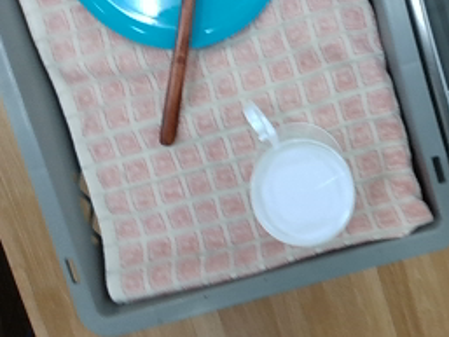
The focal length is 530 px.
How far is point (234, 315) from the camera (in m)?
0.527
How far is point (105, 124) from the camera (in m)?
0.416
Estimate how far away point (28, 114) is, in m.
0.397
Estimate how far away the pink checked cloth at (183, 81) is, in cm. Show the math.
True span ≈ 24.9 cm
Endpoints: (64, 113), (377, 31)
Apparent span = √((377 - 64)² + (113 - 31)²) = 324 px
Distance = focal length × true span / apparent span = 530 × 24.9 / 324 = 40.7 cm
